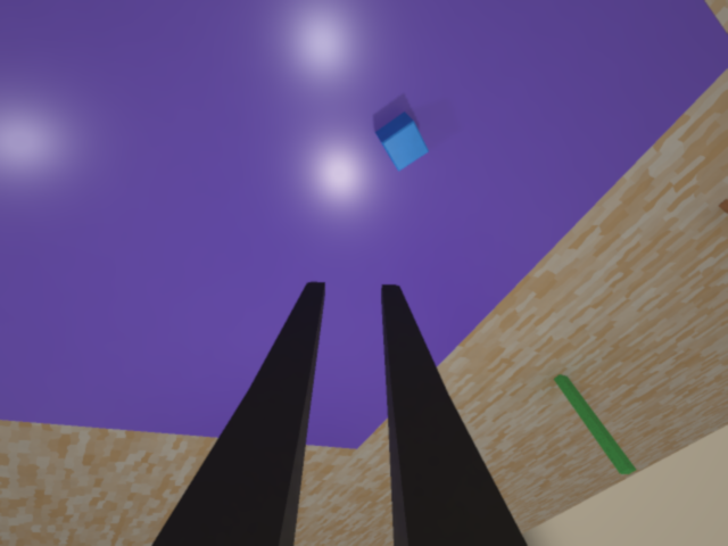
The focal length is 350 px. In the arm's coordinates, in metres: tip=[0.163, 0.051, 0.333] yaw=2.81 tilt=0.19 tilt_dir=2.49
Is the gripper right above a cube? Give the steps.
Cube: at (402, 141)
Going straight down, the gripper lands at: (311, 109)
Error right in the image ≈ 0.081 m
Error up in the image ≈ -0.019 m
Image right, in the arm's axes = (cos(yaw), sin(yaw)) = (cos(2.81), sin(2.81)) = (-0.946, 0.326)
Image up, in the arm's axes = (-sin(yaw), cos(yaw)) = (-0.326, -0.946)
Move = error right × image right + error up × image up = 0.081 × (-0.946, 0.326) + (-0.019) × (-0.326, -0.946) = (-0.070, 0.044) m
Goal = tip + move = (0.163, 0.051) + (-0.070, 0.044) = (0.093, 0.095) m
Length of the move = √((-0.070)² + 0.044²) = 0.083 m
Lined up (within 0.02 m)? 0.083 ≥ 0.02, so no
